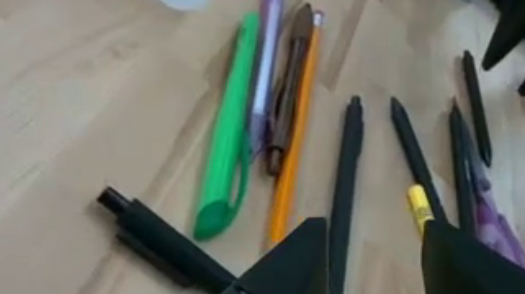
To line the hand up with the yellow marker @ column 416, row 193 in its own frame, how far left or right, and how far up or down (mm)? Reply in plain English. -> The in-plane displacement from the gripper axis to the yellow marker @ column 416, row 193 amounts to 43mm right and 81mm down.
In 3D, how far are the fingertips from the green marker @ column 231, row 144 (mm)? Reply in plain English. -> Distance from the claw tips to the green marker @ column 231, row 144 is estimated at 146mm.
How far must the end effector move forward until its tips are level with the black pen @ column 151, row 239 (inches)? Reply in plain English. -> To be level with the black pen @ column 151, row 239, the gripper must still advance 3.0in.
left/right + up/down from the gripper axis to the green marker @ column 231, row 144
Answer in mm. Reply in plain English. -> The sideways and vertical offset from the gripper's axis to the green marker @ column 231, row 144 is 55mm left and 25mm down.
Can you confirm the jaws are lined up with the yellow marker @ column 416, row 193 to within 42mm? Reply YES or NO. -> NO
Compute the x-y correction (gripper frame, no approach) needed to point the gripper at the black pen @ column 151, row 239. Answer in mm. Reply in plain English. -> The alignment correction needed for the black pen @ column 151, row 239 in the gripper's own frame is 76mm left and 43mm down.
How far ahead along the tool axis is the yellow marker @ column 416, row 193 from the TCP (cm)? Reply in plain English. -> The gripper's remaining advance to be level with the yellow marker @ column 416, row 193 is 20.3cm.
